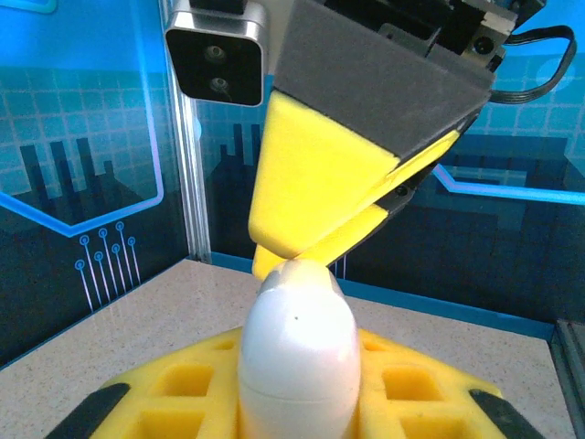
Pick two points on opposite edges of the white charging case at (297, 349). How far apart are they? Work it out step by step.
Physical size ≈ 2.1 cm
Endpoints: (240, 349), (359, 349)
Apparent size = 359 - 240 = 119 px
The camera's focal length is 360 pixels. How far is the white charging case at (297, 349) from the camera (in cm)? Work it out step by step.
Depth = focal length × physical size / apparent size = 360 × 2.1 / 119 = 6.4 cm
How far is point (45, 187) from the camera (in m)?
0.55
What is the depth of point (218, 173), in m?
0.79
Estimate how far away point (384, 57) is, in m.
0.09
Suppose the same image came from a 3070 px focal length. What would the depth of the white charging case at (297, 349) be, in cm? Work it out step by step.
Depth = focal length × physical size / apparent size = 3070 × 2.1 / 119 = 54.2 cm
